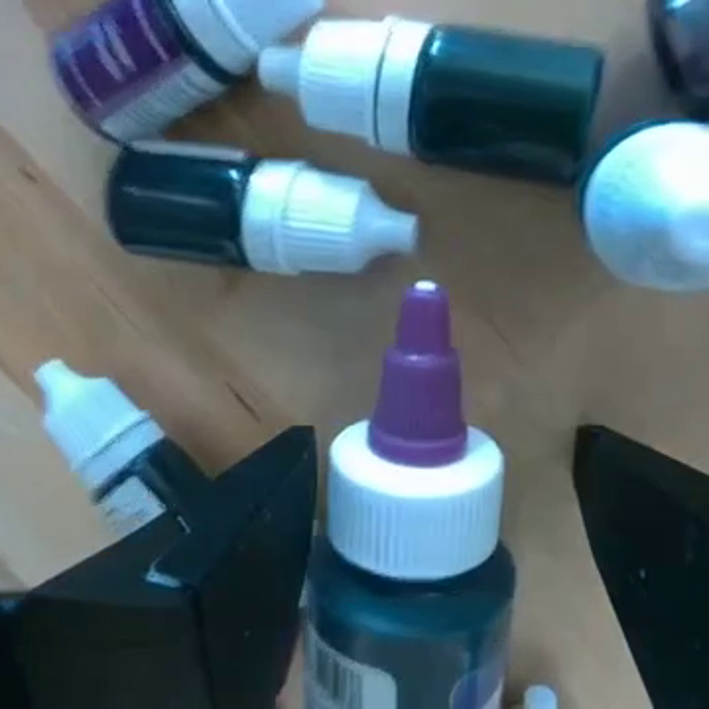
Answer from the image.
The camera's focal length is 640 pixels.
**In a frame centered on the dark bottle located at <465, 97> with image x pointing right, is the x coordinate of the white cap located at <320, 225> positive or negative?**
negative

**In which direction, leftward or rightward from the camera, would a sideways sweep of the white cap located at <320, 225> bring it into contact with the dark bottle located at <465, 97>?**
rightward

